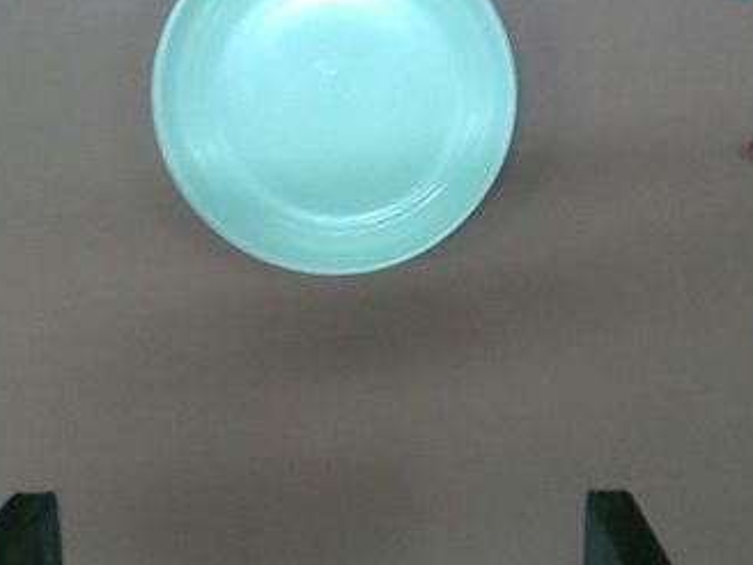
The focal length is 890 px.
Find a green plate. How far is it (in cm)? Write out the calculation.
Pixel: (336, 72)
Edges: (154, 94), (515, 94)
Size in the image = 515 − 154 = 361 px
Actual size ≈ 19.7 cm
Depth = focal length × actual size ÷ size in the image = 890 × 19.7 ÷ 361 = 48.6 cm
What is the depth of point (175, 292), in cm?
53.2
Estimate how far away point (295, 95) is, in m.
0.506
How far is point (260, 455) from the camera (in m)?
0.549
